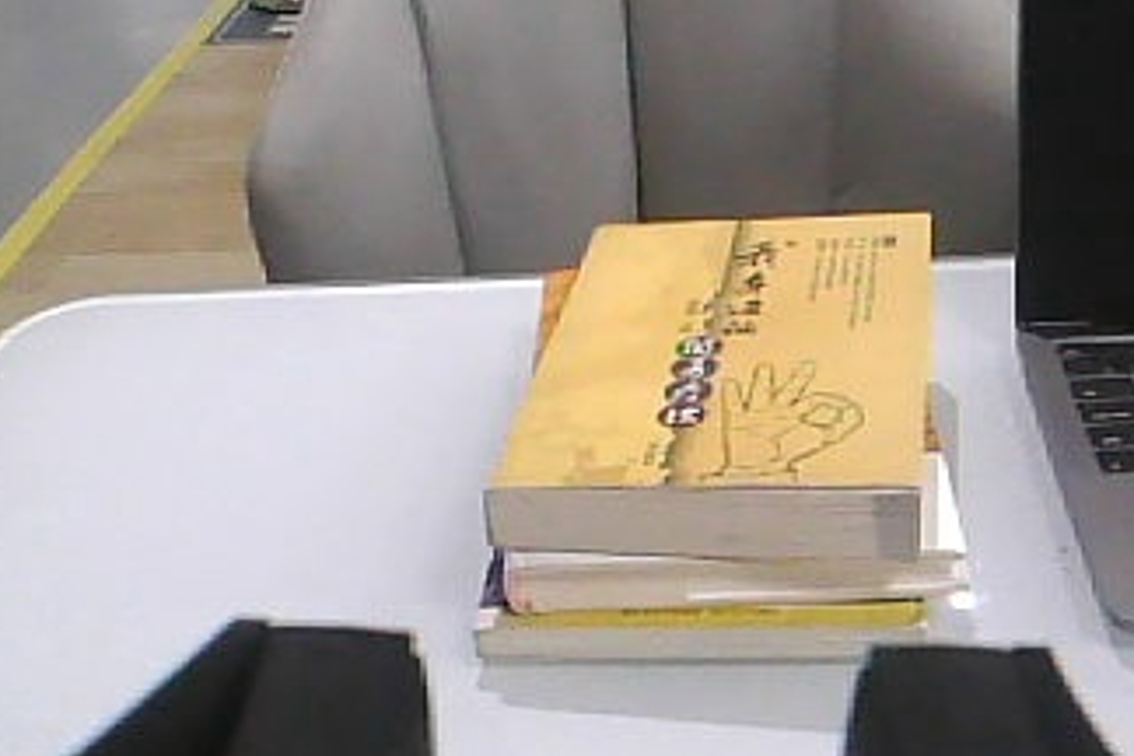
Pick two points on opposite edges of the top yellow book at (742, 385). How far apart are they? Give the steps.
Actual span ≈ 14.5 cm
Opposite edges: (530, 385), (925, 385)
Apparent span = 925 - 530 = 395 px
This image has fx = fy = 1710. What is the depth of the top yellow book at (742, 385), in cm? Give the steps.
Depth = focal length * actual span / apparent span = 1710 * 14.5 / 395 = 62.8 cm
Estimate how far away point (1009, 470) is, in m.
0.681
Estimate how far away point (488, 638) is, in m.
0.589
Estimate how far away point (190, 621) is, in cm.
62.7
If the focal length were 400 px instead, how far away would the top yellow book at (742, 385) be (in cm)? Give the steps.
Depth = focal length * actual span / apparent span = 400 * 14.5 / 395 = 14.7 cm
